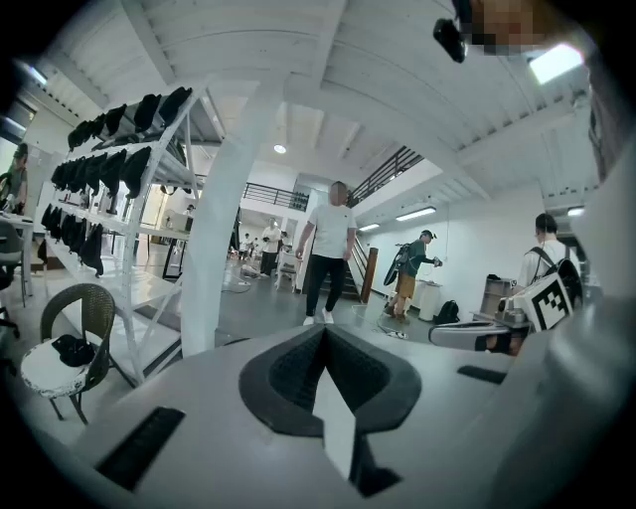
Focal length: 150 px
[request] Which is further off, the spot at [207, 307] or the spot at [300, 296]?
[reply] The more distant is the spot at [300, 296].
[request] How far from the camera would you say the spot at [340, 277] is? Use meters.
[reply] About 1.68 m from the camera.
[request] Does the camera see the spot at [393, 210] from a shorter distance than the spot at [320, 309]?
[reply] no
